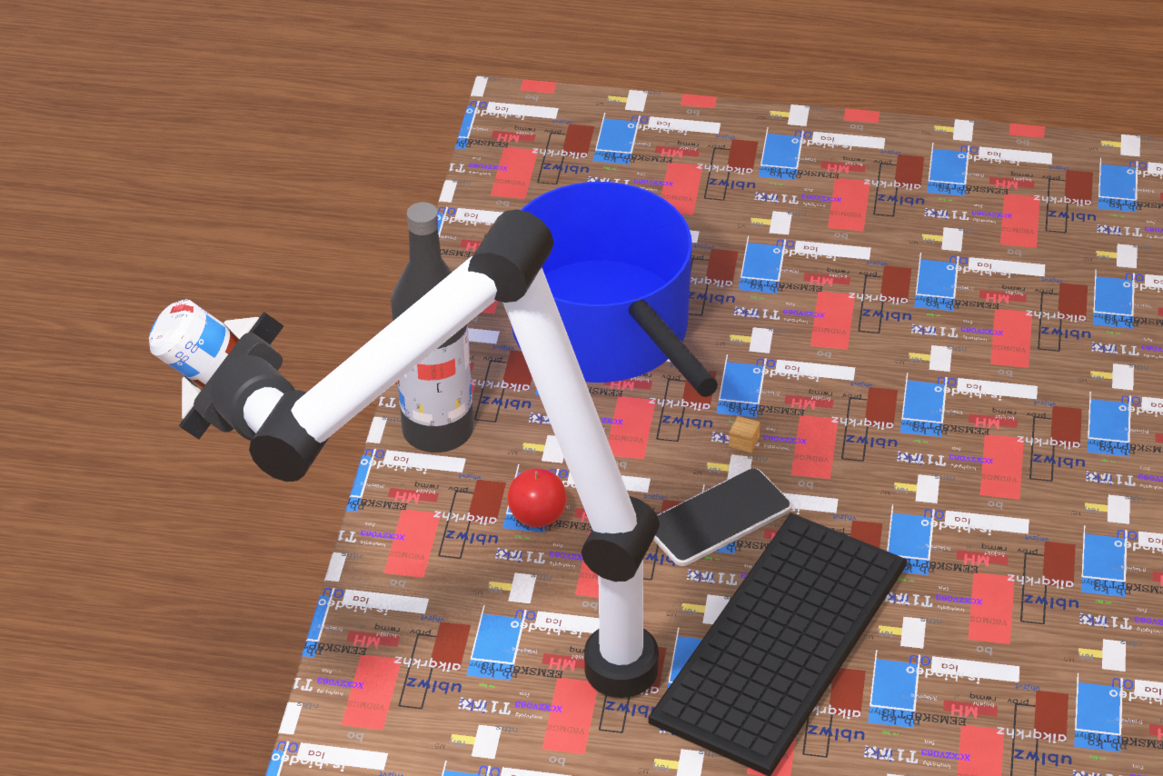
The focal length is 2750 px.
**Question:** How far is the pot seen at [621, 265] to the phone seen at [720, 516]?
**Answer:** 0.40 m

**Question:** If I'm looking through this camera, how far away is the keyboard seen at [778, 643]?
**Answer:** 2.67 m

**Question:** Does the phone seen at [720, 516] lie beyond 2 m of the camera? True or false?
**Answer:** True

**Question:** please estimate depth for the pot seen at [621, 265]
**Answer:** 3.08 m

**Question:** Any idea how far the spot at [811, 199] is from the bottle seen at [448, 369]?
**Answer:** 0.57 m

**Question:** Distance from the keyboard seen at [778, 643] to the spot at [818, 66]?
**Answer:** 2.07 m

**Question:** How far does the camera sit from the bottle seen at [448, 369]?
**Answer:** 2.81 m

